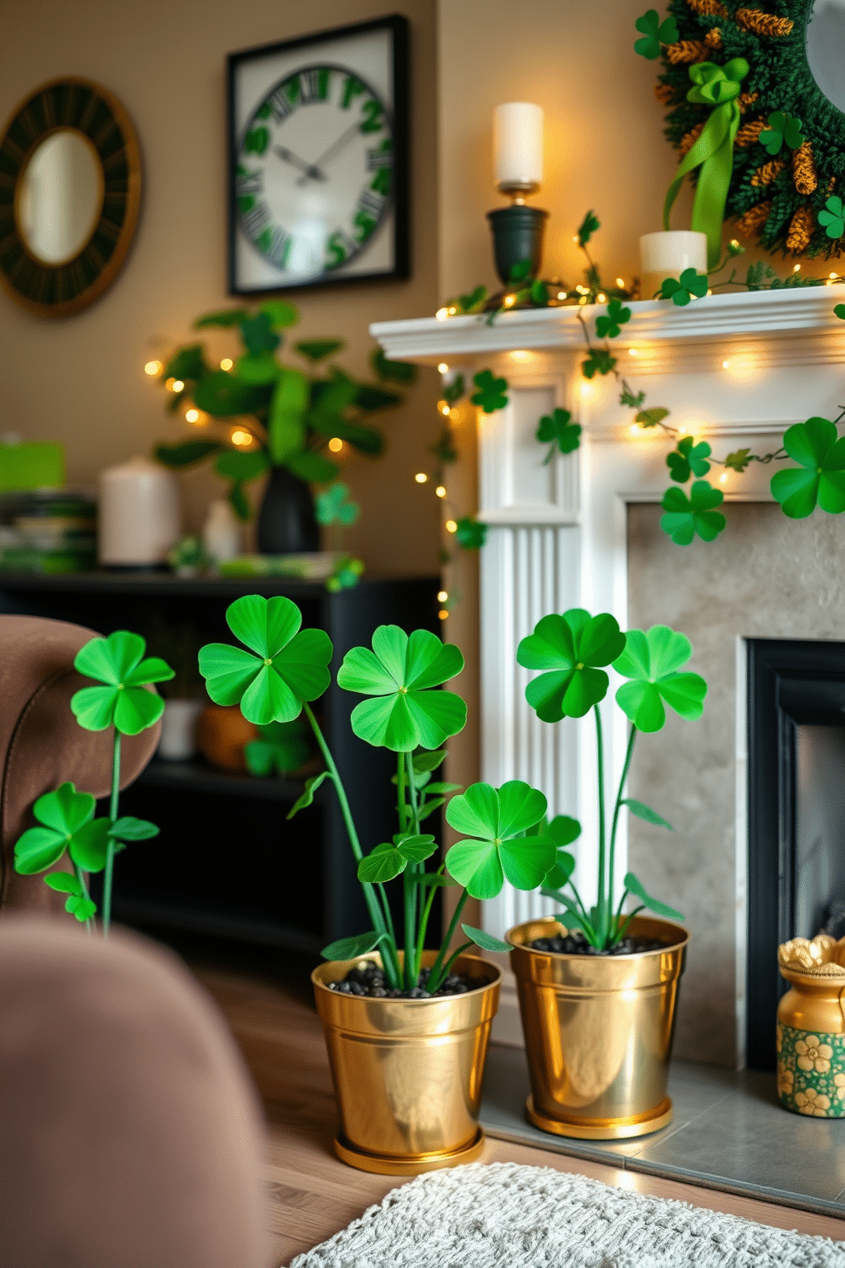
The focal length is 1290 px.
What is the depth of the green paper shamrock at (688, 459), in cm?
206.1
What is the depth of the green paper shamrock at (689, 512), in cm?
202.9
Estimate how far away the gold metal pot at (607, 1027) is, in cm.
190.8
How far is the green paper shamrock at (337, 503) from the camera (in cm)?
259.6
